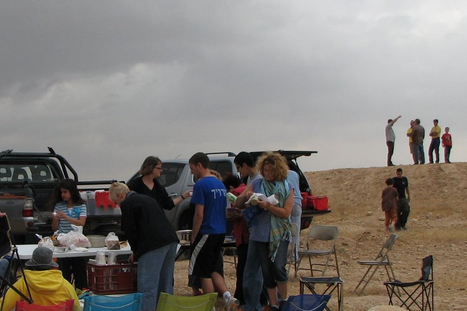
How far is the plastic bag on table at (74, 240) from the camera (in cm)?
828.9
